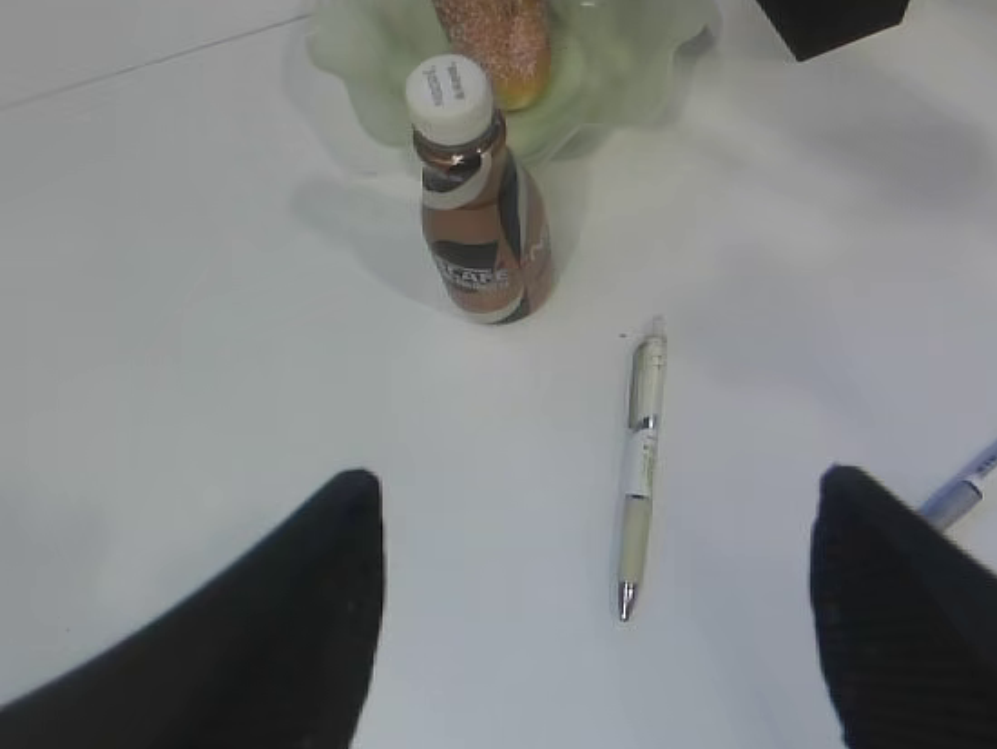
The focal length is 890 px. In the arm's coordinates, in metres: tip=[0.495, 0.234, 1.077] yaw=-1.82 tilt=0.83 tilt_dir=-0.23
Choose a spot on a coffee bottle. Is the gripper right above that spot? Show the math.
Coffee bottle: at (484, 222)
Where the gripper would land: (603, 676)
Error right in the image ≈ -0.049 m
Error up in the image ≈ 0.174 m
Image right, in the arm's axes = (cos(yaw), sin(yaw)) = (cos(-1.82), sin(-1.82)) = (-0.247, -0.969)
Image up, in the arm's axes = (-sin(yaw), cos(yaw)) = (0.969, -0.247)
Move = error right × image right + error up × image up = -0.049 × (-0.247, -0.969) + 0.174 × (0.969, -0.247) = (0.181, 0.005) m
Target = tip + move = (0.495, 0.234) + (0.181, 0.005) = (0.676, 0.239) m
Length of the move = √(0.181² + 0.005²) = 0.181 m
Lined up (within 0.02 m)? 0.181 ≥ 0.02, so no
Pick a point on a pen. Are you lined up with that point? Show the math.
Pen: at (646, 389)
Where the gripper would land: (603, 676)
Error right in the image ≈ 0.022 m
Error up in the image ≈ 0.129 m
Image right, in the arm's axes = (cos(yaw), sin(yaw)) = (cos(-1.82), sin(-1.82)) = (-0.247, -0.969)
Image up, in the arm's axes = (-sin(yaw), cos(yaw)) = (0.969, -0.247)
Move = error right × image right + error up × image up = 0.022 × (-0.247, -0.969) + 0.129 × (0.969, -0.247) = (0.120, -0.053) m
Target = tip + move = (0.495, 0.234) + (0.120, -0.053) = (0.615, 0.181) m
Length of the move = √(0.120² + (-0.053)²) = 0.131 m
Lined up (within 0.02 m)? 0.131 ≥ 0.02, so no
